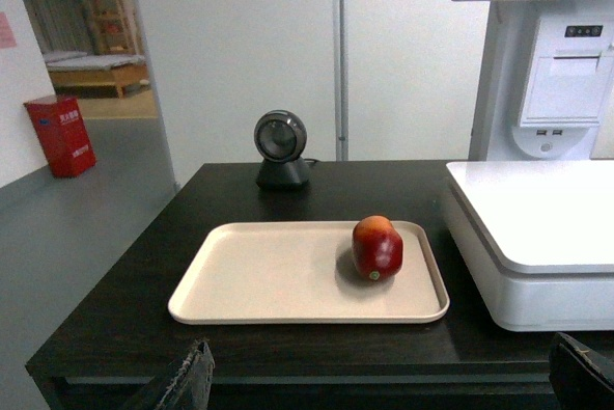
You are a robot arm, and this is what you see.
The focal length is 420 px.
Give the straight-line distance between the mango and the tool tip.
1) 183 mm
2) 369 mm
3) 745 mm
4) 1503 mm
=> 2
